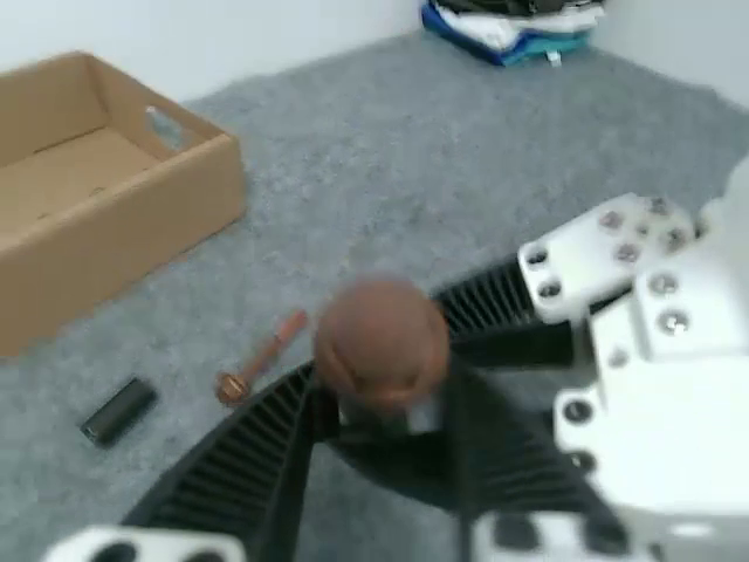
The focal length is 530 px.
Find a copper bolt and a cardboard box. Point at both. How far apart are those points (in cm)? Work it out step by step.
Copper bolt: at (232, 386), depth ≈ 27.9 cm
Cardboard box: at (108, 196), depth ≈ 29.6 cm
Gap in the image plane ≈ 12.7 cm
Depth gap = 29.6 − 27.9 = 1.7 cm
Distance = √(gap in the image plane² + depth gap²) = √(12.7² + 1.7²) = 12.8 cm
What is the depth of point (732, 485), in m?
0.102
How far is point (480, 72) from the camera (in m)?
0.595
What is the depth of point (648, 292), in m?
0.130
